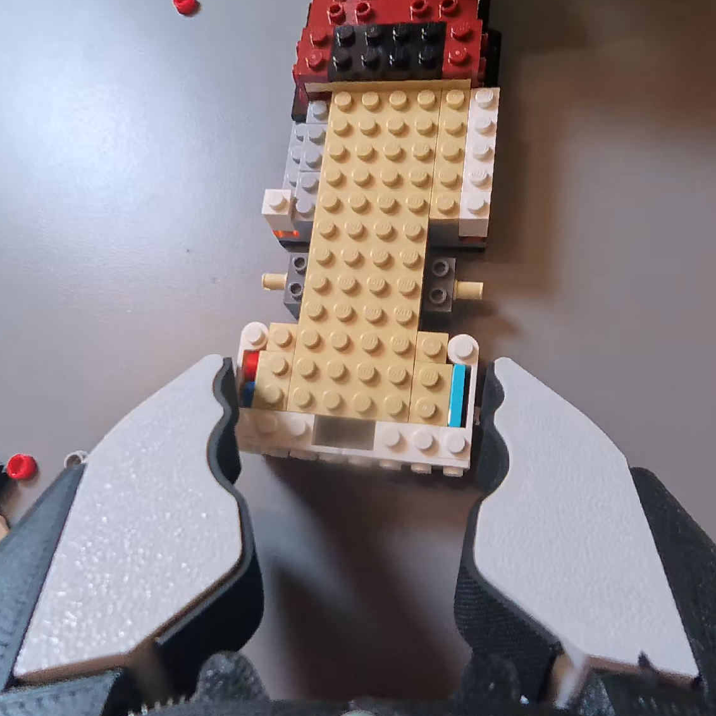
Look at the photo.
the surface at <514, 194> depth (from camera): 16 centimeters
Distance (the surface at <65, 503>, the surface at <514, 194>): 14 centimeters
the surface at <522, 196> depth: 16 centimeters
